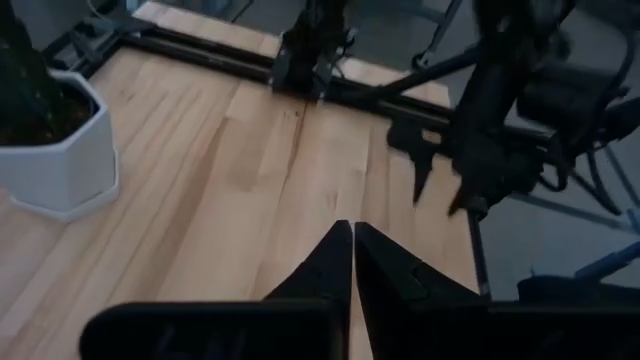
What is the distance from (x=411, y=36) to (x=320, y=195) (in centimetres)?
264.5

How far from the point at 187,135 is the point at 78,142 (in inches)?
8.46

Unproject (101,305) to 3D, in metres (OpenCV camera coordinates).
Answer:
(-0.259, 0.144, 0.377)

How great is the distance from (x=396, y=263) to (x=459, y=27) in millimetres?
3465

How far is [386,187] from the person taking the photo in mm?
591

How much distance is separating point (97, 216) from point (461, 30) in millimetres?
3300

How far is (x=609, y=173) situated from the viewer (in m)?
2.486

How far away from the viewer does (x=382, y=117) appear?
70.9 cm

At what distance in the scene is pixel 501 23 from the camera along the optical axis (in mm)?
320

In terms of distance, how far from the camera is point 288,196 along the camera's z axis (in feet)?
1.735

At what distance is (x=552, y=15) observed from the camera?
31.8 centimetres

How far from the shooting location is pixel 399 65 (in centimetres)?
242.8

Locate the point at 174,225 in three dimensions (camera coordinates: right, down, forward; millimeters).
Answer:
(-208, 60, 455)

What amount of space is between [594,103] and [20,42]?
541mm

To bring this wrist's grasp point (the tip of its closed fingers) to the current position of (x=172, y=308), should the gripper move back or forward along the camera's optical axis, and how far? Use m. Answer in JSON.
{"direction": "back", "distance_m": 0.074}

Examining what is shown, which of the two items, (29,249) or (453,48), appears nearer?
(29,249)

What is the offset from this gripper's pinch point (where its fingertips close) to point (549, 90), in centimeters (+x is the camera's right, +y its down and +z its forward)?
(22.0, -11.3, 21.5)

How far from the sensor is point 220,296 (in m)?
0.413

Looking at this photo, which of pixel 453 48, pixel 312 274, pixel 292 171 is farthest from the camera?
pixel 453 48

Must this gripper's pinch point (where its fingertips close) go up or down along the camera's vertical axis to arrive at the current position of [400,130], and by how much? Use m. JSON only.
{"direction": "up", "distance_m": 0.084}

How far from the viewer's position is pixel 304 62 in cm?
64.2

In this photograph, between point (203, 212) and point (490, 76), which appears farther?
point (203, 212)

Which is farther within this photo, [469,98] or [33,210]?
[33,210]

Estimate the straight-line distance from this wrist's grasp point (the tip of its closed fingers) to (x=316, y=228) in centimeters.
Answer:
39.9

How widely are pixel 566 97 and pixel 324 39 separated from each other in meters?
0.406

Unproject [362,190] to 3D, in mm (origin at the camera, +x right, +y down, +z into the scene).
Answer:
(71, 13, 573)

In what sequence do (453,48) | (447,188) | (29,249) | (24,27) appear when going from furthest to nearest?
(453,48) → (447,188) → (29,249) → (24,27)
